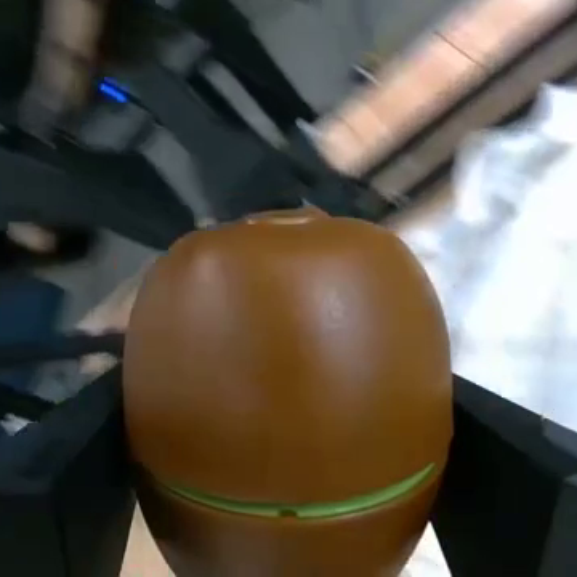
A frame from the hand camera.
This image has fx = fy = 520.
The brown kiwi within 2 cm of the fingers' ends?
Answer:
No
